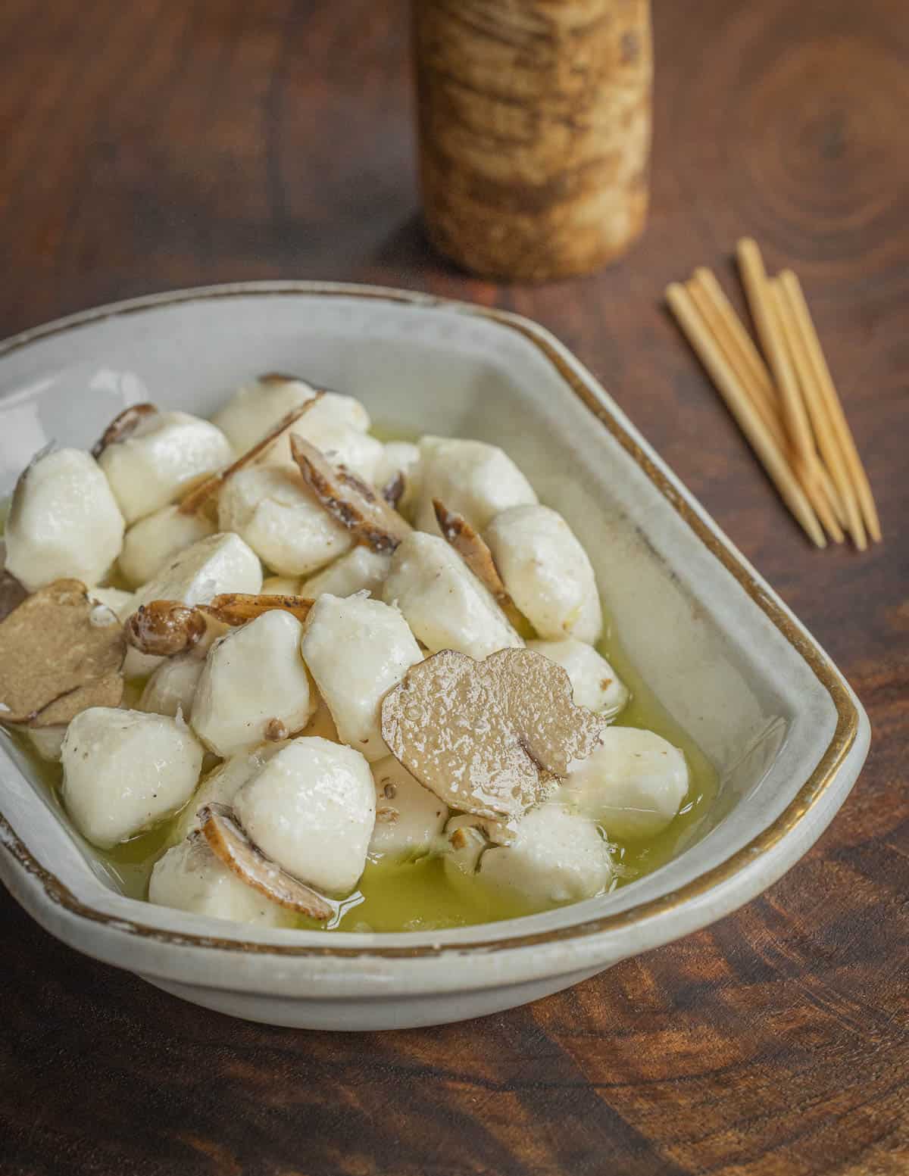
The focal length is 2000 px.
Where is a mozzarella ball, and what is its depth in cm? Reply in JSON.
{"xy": [357, 663], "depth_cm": 26.6}
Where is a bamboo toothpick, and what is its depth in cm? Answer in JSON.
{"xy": [781, 367], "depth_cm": 37.1}
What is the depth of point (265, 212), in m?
0.421
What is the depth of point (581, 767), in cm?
27.3
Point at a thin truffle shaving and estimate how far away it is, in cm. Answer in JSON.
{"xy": [488, 729], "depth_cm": 26.8}
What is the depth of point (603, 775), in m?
0.274
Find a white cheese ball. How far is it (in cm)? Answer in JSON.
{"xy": [534, 857], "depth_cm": 26.2}
